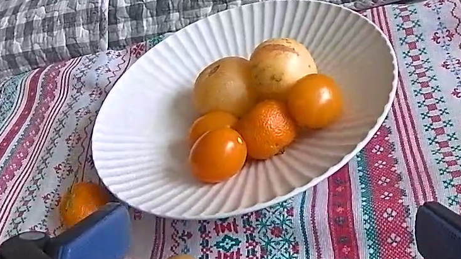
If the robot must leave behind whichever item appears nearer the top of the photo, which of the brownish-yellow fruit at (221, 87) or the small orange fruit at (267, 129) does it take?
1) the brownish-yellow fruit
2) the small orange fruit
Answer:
2) the small orange fruit
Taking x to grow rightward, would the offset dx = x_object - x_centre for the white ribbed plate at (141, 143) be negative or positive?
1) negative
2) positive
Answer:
1) negative
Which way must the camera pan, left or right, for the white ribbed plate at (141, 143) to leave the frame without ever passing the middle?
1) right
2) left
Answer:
1) right
